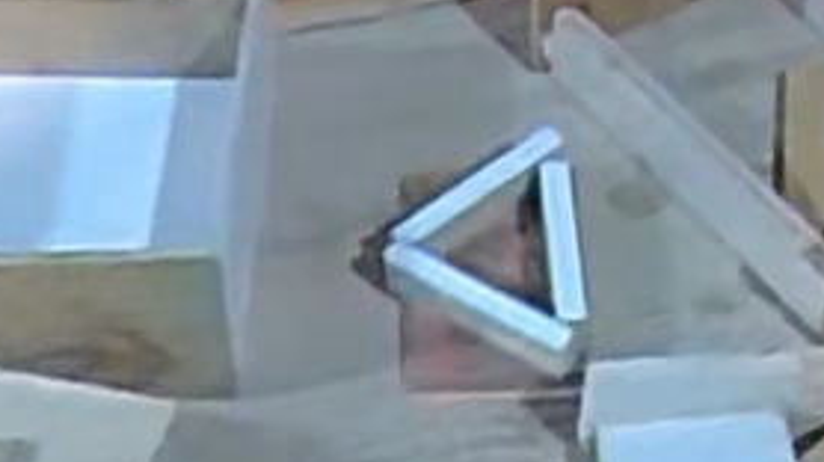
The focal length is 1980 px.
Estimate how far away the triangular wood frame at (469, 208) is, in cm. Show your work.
Edges: (546, 125), (546, 374)
True size ≈ 8.7 cm
Apparent size = 374 - 125 = 249 px
Depth = focal length * true size / apparent size = 1980 * 8.7 / 249 = 69.2 cm
